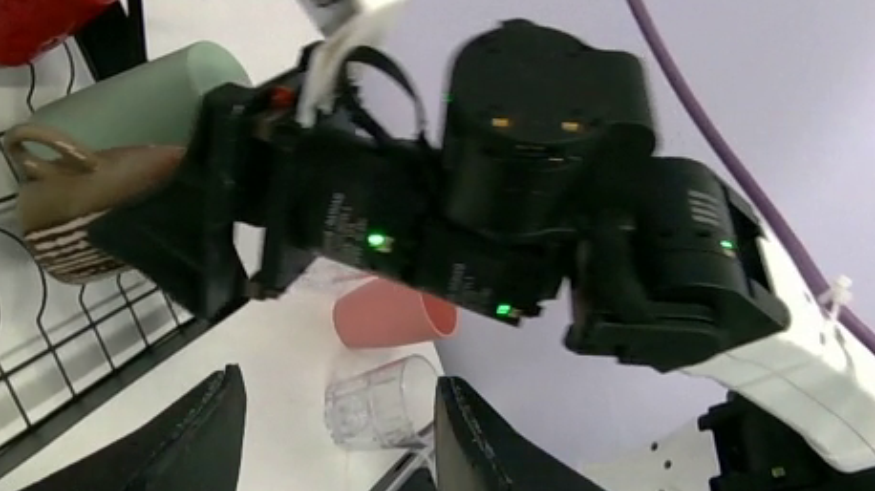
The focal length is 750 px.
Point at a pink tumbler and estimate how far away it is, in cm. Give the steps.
Pixel: (381, 314)
Edges: (333, 313), (457, 313)
Apparent size = 457 - 333 = 124 px
Actual size ≈ 12.2 cm
Depth = focal length * actual size / apparent size = 750 * 12.2 / 124 = 73.8 cm
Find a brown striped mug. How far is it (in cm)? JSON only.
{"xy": [67, 190], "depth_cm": 35.7}
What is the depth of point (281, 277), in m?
0.33
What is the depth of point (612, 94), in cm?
24.1
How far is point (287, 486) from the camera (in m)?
0.62
